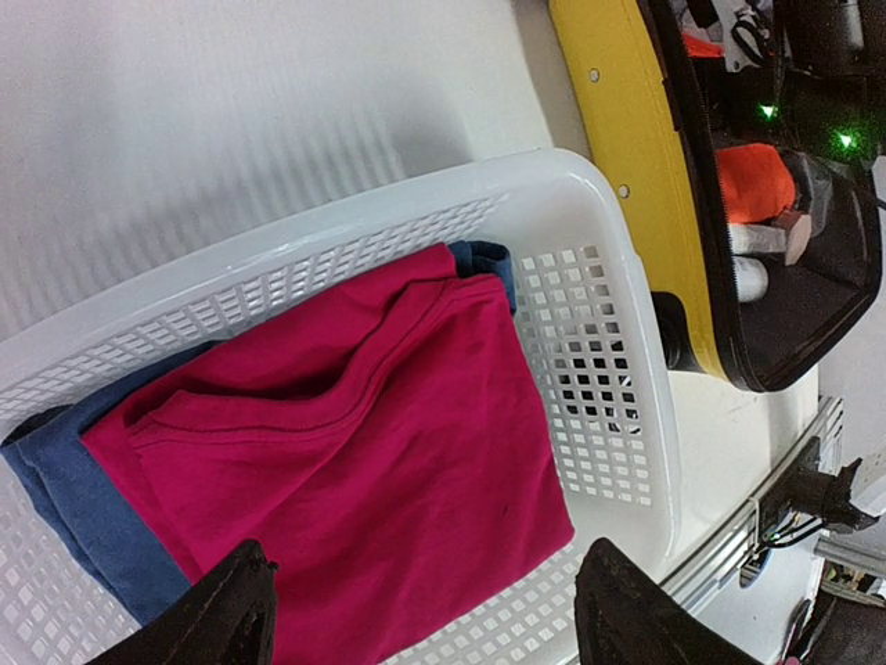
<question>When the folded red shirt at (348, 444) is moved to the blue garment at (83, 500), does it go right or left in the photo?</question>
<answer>left</answer>
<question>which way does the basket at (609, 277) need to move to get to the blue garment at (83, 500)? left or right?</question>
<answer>left</answer>
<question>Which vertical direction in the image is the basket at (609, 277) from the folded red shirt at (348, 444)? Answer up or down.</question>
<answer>up</answer>
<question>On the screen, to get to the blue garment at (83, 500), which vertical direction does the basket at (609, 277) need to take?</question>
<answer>down</answer>
